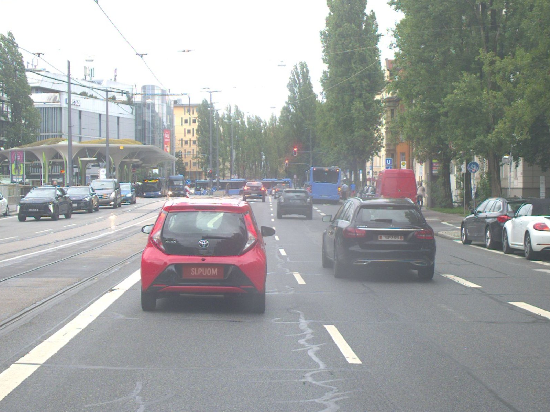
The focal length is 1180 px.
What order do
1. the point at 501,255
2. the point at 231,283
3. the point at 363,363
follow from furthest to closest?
the point at 501,255
the point at 231,283
the point at 363,363

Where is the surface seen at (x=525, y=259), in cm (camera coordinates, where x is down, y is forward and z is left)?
(130, 2874, -608)

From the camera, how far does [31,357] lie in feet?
35.4

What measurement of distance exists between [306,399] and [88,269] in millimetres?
14407

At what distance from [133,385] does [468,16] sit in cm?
5699

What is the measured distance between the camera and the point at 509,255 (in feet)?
99.8

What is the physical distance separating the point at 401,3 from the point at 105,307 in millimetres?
56921

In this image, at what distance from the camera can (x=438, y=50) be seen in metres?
62.4

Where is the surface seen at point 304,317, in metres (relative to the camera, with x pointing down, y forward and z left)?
(1.40, 14.89, -0.38)

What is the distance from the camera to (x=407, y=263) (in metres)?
19.9

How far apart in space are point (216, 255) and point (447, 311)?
3412 millimetres

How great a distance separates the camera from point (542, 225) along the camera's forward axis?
28.3 metres

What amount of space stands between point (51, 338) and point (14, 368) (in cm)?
192

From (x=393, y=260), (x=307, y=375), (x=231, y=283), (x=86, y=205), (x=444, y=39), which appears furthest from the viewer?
(x=86, y=205)

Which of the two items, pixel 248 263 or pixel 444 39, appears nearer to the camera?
pixel 248 263

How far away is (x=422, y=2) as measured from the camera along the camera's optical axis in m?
62.0

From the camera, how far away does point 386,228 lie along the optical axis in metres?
20.3

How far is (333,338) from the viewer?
12.7 m

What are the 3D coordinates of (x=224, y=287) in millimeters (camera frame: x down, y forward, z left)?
(985, 14304, 612)

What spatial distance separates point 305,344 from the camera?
12.3m

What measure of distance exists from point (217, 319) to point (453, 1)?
48.6 m

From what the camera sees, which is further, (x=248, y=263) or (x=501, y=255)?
(x=501, y=255)
